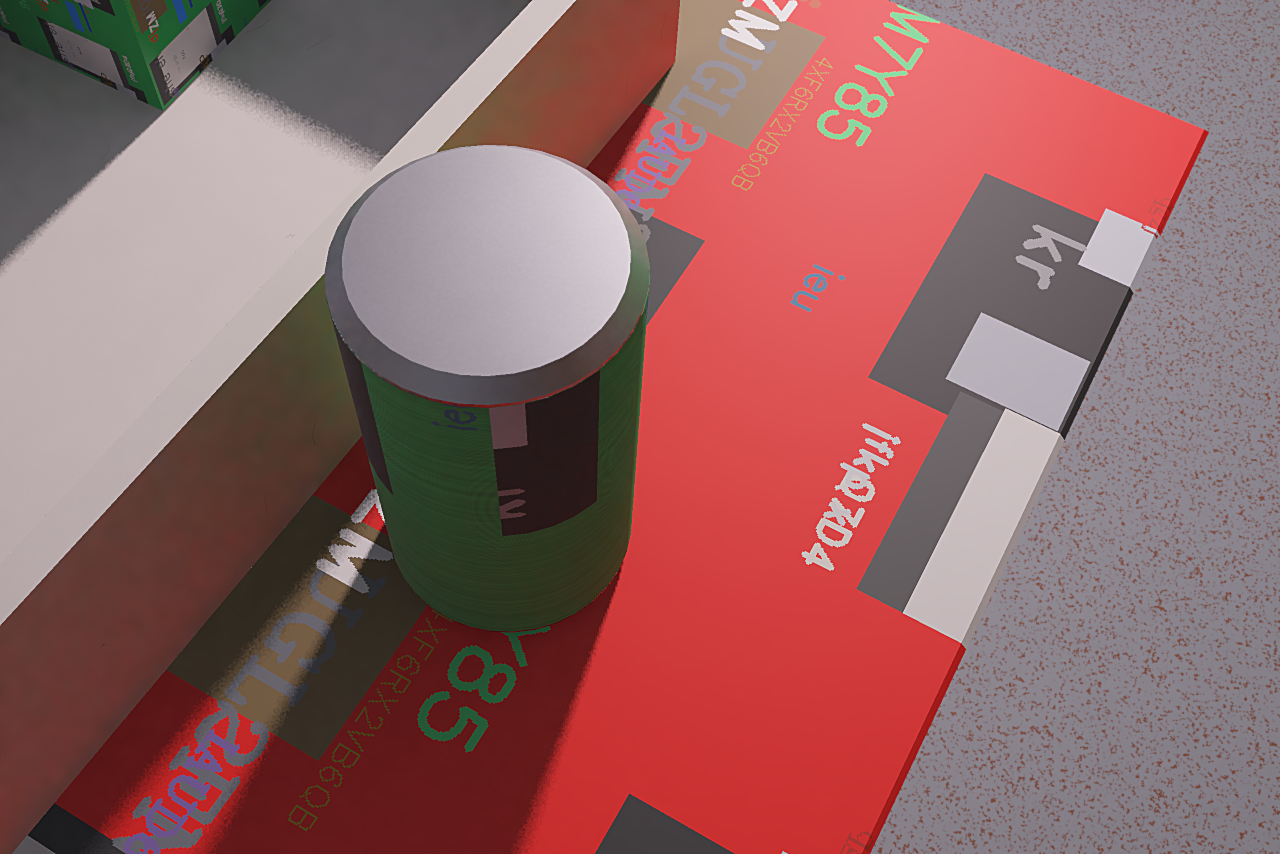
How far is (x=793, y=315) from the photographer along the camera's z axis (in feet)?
1.40

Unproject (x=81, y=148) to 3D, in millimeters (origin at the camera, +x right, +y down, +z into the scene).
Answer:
(-178, -89, 445)

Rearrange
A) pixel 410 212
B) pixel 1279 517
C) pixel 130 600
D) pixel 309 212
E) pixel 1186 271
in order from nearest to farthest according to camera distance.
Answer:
pixel 410 212 < pixel 130 600 < pixel 309 212 < pixel 1279 517 < pixel 1186 271

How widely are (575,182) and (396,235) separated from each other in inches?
1.53

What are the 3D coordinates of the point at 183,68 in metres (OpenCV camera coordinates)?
(-0.149, -0.117, 0.453)

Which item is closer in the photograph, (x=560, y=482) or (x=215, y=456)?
(x=560, y=482)

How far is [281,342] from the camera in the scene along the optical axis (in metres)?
0.33

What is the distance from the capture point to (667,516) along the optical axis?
0.39 m

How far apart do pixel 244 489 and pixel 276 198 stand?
12.4 cm

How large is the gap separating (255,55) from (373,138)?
5.6cm

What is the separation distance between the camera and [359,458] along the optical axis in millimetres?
395

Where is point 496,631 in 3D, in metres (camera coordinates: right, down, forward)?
(-0.038, 0.054, 0.365)

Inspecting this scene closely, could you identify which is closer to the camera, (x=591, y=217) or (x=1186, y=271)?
(x=591, y=217)

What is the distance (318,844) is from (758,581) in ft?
0.43

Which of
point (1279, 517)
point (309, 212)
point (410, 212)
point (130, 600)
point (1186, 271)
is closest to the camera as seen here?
point (410, 212)

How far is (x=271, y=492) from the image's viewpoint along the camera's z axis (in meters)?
0.37

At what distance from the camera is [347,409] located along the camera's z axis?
382mm

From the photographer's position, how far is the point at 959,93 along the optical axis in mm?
476

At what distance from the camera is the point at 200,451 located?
1.062 feet

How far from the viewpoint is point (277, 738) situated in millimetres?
353

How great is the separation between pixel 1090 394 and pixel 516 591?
100.7 centimetres

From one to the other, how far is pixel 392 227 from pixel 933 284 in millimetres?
207

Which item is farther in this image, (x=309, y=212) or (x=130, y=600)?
(x=309, y=212)
